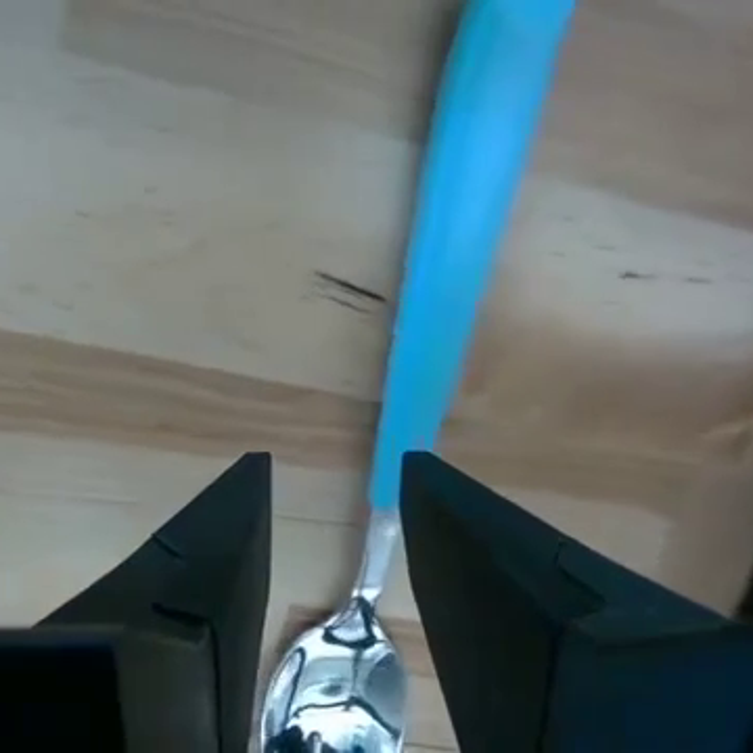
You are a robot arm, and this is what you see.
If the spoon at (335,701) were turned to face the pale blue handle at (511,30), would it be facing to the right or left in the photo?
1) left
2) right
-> 2
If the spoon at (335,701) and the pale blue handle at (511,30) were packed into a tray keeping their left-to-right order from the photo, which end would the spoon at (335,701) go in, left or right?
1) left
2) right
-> 1
